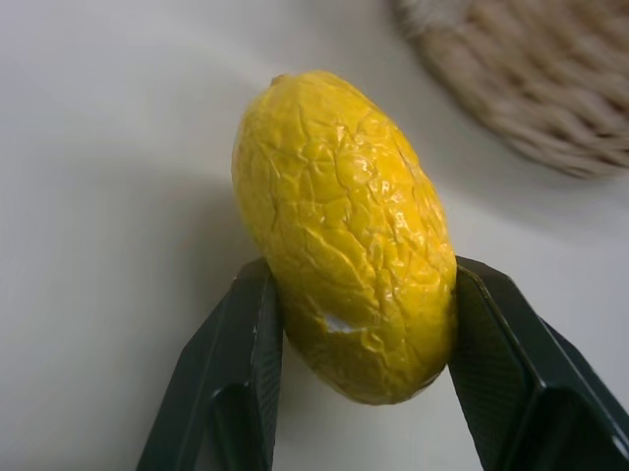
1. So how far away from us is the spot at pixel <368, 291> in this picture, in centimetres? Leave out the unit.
6.8
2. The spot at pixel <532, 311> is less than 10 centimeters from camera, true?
yep
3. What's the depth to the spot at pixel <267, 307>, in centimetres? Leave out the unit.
7.2
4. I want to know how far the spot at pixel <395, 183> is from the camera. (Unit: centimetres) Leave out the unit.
7.4
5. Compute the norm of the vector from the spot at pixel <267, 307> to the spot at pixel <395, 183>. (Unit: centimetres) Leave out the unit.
3.4
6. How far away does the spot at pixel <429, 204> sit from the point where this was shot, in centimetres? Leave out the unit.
7.8
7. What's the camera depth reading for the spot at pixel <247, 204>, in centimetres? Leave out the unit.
8.2
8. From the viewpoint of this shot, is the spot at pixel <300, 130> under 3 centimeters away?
nope
